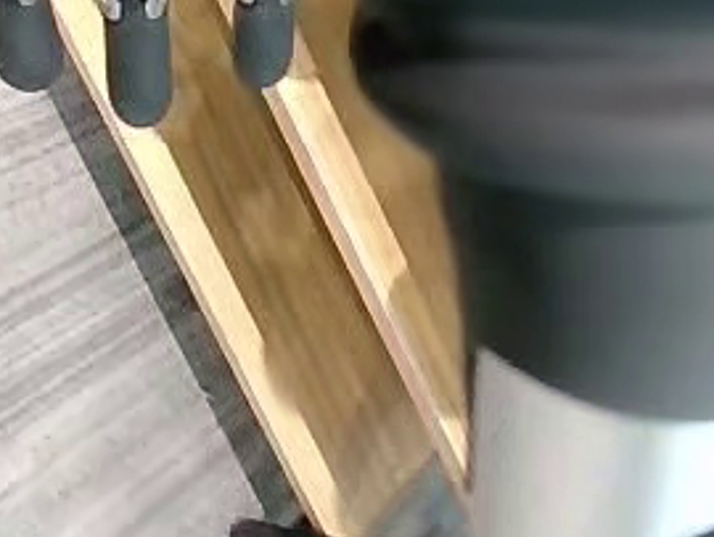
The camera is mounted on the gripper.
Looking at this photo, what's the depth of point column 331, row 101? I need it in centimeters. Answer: Its depth is about 44.3 cm.
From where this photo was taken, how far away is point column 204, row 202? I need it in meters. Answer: Somewhere near 0.588 m.
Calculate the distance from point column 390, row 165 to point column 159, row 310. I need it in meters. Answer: The distance is about 0.299 m.
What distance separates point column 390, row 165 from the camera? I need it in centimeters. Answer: Depth: 45.5 cm.
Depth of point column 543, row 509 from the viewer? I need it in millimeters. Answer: It's about 78 mm away.
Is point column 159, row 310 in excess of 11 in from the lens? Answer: yep
